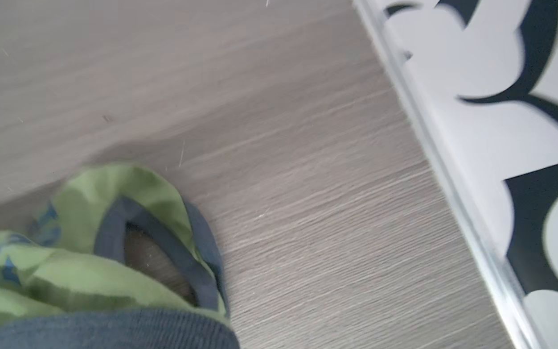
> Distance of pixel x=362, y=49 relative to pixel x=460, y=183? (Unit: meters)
0.165
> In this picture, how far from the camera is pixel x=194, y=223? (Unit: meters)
0.254
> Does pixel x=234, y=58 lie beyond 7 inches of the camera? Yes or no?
Yes
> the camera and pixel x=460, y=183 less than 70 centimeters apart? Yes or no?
Yes
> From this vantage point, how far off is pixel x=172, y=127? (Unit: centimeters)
29.2
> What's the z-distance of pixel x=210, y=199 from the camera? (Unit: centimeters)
28.0
